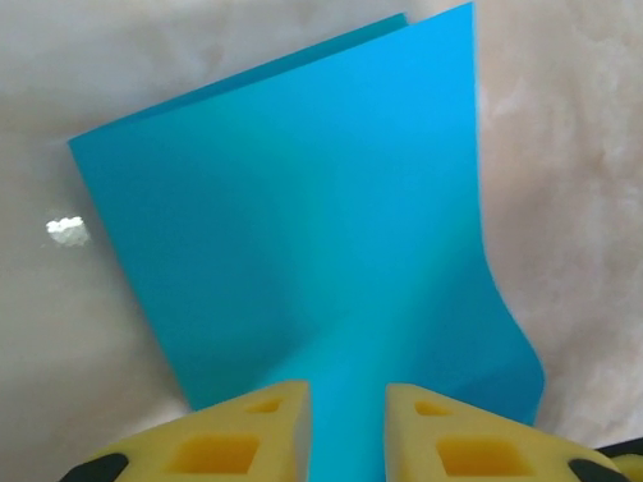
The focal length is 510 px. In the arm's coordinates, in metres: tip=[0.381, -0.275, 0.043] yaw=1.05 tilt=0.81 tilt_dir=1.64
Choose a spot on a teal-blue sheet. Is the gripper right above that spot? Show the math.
Teal-blue sheet: at (286, 207)
Spot straight below the gripper: (279, 371)
Offset right in the image ≈ 0.002 m
Offset up in the image ≈ 0.037 m
Image right, in the arm's axes = (cos(yaw), sin(yaw)) = (cos(1.05), sin(1.05)) = (0.498, 0.867)
Image up, in the arm's axes = (-sin(yaw), cos(yaw)) = (-0.867, 0.498)
Move = offset right * image right + offset up * image up = 0.002 * (0.498, 0.867) + 0.037 * (-0.867, 0.498) = (-0.031, 0.020) m
New position = tip + move = (0.381, -0.275) + (-0.031, 0.020) = (0.350, -0.255) m
Distance to move = sqrt((-0.031)^2 + 0.020^2) = 0.037 m
Lined up (within 0.02 m)? 0.037 >= 0.02, so no
